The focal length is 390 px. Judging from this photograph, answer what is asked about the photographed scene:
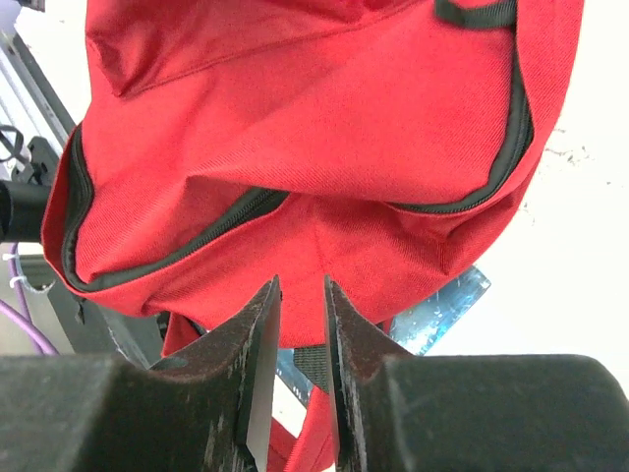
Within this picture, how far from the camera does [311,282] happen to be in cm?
20.3

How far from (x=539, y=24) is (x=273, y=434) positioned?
0.306 meters

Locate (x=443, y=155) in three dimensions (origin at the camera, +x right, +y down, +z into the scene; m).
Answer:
(0.055, -0.035, 0.166)

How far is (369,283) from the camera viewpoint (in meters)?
0.195

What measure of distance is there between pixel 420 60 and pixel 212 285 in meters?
0.157

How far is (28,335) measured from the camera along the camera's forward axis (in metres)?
0.438

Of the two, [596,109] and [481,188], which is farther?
[596,109]

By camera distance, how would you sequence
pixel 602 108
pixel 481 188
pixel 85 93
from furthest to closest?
pixel 85 93 > pixel 602 108 > pixel 481 188

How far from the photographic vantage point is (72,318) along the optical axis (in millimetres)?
417

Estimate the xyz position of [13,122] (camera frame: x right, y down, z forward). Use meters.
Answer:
(-0.381, -0.145, 0.477)

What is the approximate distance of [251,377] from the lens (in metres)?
0.091

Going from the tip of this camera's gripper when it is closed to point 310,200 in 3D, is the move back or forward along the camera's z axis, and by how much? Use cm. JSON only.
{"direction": "forward", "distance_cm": 5.1}

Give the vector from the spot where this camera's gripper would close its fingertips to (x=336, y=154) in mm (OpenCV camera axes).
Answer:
(14, -54, 12)

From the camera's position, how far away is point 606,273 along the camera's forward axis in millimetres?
219

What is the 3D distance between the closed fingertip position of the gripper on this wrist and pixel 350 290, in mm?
55

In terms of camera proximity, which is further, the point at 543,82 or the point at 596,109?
the point at 596,109

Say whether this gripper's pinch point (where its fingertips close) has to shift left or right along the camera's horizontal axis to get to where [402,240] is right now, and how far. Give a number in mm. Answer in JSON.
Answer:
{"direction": "right", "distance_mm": 49}

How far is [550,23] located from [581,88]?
0.237ft

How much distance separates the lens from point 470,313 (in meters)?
0.250

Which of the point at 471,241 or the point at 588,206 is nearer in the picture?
the point at 471,241

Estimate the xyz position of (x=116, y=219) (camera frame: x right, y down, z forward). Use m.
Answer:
(-0.116, -0.011, 0.221)

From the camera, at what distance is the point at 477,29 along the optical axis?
19.4 cm

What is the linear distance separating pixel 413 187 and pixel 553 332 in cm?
14.6

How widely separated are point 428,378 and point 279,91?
218 millimetres

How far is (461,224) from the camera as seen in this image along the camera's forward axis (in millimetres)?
182

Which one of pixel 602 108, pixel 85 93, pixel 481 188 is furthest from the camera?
pixel 85 93

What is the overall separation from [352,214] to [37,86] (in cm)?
47.4
